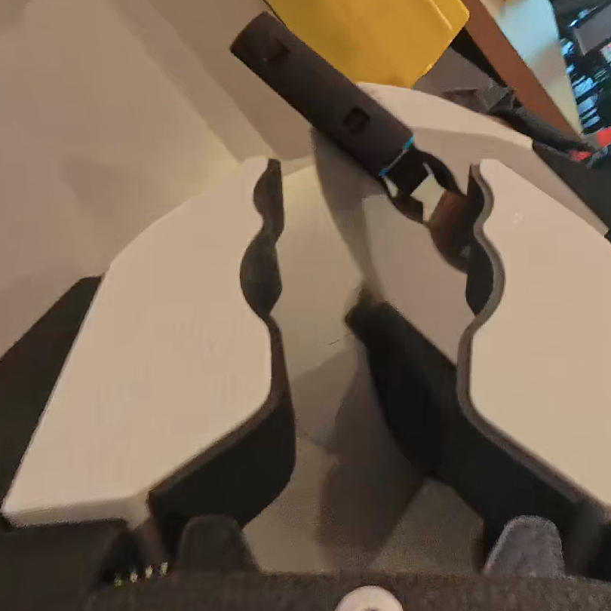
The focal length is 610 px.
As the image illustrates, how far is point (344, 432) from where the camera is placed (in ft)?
0.962

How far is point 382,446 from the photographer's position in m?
0.309

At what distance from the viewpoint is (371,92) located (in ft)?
0.533

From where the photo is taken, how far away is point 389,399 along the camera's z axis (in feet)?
1.042

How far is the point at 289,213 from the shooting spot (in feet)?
1.113

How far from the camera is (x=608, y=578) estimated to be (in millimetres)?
65

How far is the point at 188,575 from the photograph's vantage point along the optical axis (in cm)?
6.0
